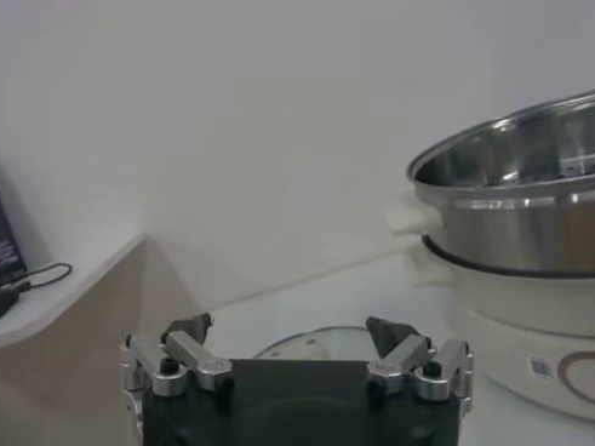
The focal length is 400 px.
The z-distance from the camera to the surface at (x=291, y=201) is 75.2 centimeters.
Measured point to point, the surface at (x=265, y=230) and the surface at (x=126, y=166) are 29.3 centimeters apart.
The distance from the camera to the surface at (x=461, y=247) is 35.9 centimeters.
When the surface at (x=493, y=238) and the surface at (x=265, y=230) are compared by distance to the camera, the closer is the surface at (x=493, y=238).
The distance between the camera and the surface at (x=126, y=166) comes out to 74.3 centimeters.
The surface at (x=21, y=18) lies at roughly 67.2 centimeters from the camera.
